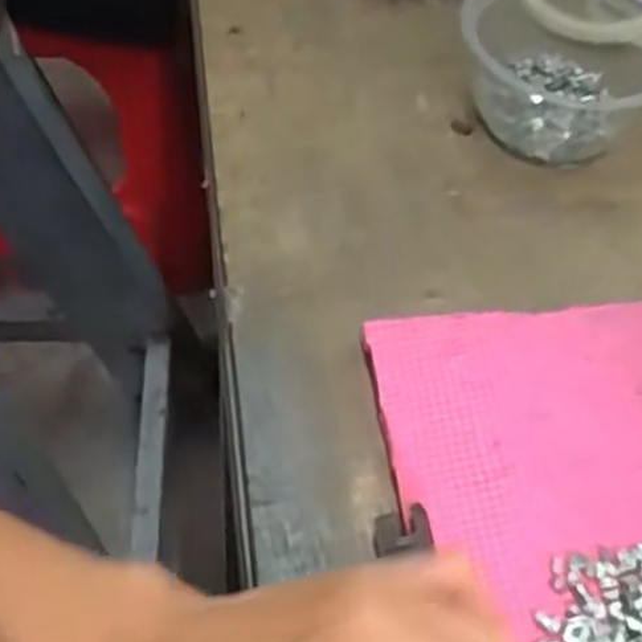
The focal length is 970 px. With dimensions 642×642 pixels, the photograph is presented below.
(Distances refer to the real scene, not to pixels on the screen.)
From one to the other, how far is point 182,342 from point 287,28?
0.622 meters

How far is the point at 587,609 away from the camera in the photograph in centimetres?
35.6

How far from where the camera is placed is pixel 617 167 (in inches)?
19.66

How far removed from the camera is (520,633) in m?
0.348

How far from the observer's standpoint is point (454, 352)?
16.43 inches

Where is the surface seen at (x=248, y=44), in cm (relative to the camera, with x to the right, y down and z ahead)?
(-4.2, -15.8, 54.3)

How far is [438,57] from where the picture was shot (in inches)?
21.06

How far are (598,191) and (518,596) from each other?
0.735ft

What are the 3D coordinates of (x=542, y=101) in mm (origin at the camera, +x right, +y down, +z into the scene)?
(118, -117, 505)

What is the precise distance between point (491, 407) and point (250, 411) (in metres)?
0.100

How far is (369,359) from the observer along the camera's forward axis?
418 millimetres

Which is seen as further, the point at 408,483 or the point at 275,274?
the point at 275,274

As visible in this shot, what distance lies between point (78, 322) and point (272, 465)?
0.693 m

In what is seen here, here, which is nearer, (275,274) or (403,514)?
(403,514)

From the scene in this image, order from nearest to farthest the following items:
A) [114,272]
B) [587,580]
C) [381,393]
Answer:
[587,580], [381,393], [114,272]

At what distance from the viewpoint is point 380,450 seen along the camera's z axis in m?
0.406

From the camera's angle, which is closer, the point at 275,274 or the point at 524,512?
the point at 524,512

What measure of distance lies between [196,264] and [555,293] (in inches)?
33.55

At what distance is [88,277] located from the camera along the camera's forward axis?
3.136 feet

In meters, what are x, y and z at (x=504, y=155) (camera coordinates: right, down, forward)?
(0.098, -0.088, 0.505)

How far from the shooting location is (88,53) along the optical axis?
102.2cm

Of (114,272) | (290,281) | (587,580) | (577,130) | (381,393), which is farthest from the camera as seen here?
(114,272)

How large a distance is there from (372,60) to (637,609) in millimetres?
332
